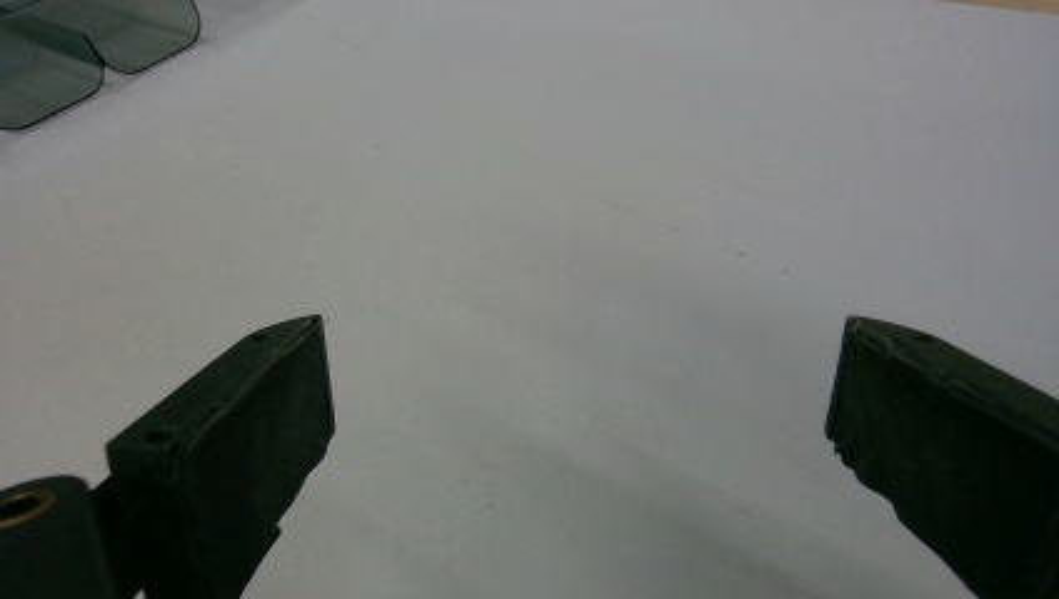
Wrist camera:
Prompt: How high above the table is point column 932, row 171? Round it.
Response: 0 cm

